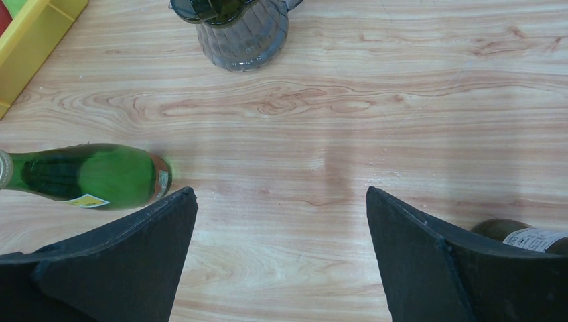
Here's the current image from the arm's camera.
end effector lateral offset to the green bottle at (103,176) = left: 15 centimeters
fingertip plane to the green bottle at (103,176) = 7 centimeters
